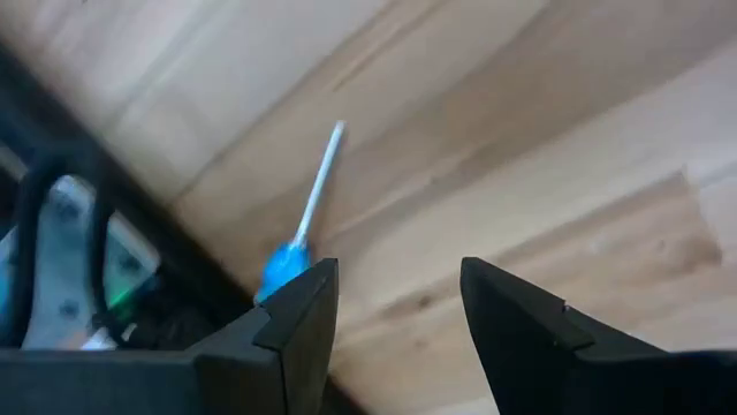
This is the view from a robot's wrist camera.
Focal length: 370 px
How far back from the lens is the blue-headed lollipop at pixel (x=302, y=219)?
I'd estimate 15.9 centimetres.
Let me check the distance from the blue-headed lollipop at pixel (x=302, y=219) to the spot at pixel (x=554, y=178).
The distance is about 10.0 centimetres.
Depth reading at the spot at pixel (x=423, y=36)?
Roughly 11.9 centimetres.
